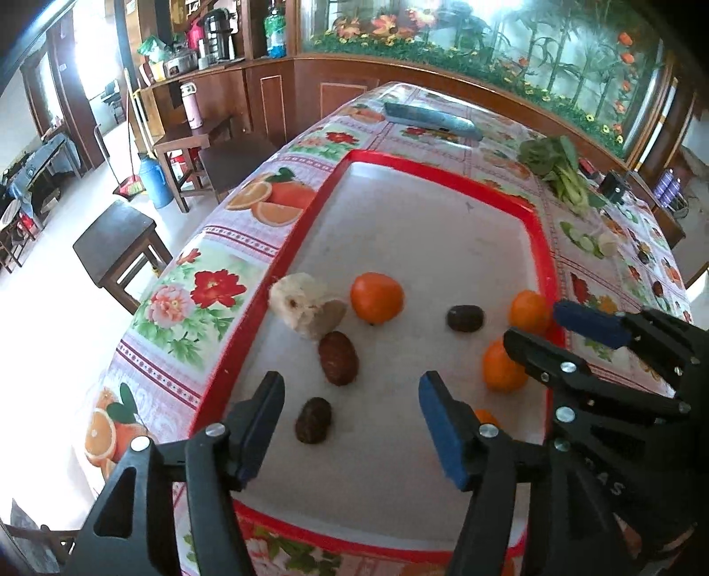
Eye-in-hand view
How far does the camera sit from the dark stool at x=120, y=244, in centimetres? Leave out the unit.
56.3

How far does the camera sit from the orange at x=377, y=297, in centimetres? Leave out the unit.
15.8

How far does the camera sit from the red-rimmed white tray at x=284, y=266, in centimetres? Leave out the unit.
17.6

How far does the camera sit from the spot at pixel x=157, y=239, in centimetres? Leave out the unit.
65.1

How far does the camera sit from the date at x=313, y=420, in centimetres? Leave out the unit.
13.0

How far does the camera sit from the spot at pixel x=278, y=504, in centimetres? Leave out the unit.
11.7

